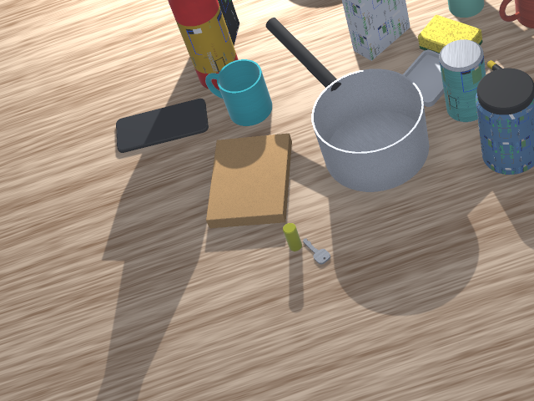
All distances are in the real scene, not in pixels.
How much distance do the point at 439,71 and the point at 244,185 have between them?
37.5 centimetres

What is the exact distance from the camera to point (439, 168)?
168.2 cm

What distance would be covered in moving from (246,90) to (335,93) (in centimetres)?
14.6

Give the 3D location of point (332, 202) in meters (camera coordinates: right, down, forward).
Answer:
(0.100, 0.003, 1.689)

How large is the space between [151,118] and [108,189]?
0.15m

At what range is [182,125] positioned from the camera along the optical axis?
1852mm

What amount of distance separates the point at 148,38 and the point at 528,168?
2.491 ft

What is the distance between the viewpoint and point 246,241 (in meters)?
1.68

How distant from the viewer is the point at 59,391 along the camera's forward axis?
5.221ft

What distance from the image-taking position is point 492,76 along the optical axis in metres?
1.57

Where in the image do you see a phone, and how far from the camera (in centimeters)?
(162, 125), 186.2 centimeters

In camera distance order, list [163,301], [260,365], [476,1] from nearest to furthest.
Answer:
1. [260,365]
2. [163,301]
3. [476,1]

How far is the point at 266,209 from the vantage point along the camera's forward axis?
1.68m

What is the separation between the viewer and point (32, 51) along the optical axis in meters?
2.07

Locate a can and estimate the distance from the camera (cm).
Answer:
(461, 78), 164.4 cm

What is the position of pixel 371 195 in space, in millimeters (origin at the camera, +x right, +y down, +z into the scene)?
(159, -8, 1680)

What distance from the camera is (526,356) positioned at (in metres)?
1.46

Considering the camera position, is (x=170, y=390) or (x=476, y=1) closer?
(x=170, y=390)

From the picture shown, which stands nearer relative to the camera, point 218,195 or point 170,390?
point 170,390
